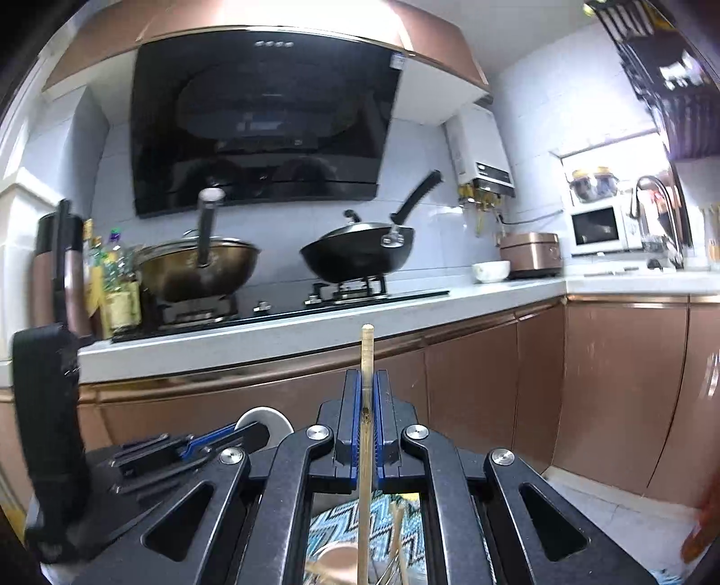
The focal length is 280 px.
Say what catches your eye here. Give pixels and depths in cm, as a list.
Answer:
- pale wooden chopstick [366,356]: 12.3 cm

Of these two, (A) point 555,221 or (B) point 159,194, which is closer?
(B) point 159,194

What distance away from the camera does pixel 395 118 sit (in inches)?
44.98

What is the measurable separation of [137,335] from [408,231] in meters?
0.66

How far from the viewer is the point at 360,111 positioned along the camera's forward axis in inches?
29.62

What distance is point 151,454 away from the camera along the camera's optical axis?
0.12 metres

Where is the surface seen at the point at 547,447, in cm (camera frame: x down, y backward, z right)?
(51.2, -75.3, 66.2)

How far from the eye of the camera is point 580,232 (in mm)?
1044

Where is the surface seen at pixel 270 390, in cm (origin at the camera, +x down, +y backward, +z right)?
(12.1, -37.1, -13.7)

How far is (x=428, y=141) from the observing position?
121.5cm

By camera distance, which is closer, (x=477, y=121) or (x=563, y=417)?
(x=563, y=417)

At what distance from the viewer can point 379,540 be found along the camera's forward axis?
0.31 metres

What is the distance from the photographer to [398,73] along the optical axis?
70.4 centimetres

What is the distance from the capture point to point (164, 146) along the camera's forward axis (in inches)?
22.73

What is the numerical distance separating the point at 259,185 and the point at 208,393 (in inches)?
28.81

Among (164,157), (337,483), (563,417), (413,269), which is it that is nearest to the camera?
(337,483)

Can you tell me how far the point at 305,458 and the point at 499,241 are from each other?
159.3 cm

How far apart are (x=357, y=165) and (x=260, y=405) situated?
863 millimetres
